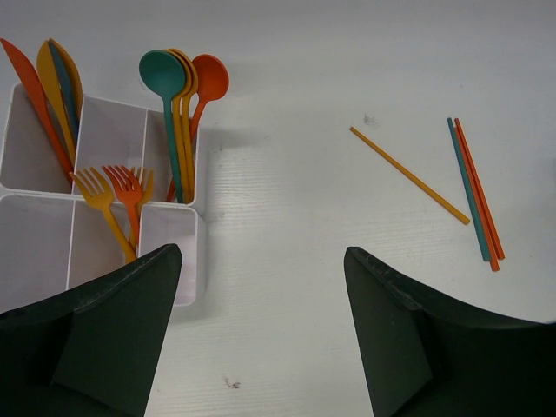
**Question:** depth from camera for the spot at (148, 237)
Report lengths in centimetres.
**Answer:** 32 centimetres from the camera.

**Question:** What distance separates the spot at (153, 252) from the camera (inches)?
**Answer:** Around 5 inches.

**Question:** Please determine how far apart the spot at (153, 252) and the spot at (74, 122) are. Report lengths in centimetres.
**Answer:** The distance is about 25 centimetres.

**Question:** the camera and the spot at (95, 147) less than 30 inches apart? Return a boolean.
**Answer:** true

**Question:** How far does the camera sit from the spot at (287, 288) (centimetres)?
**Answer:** It's about 39 centimetres away.

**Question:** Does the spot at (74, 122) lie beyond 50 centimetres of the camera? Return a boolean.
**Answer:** false

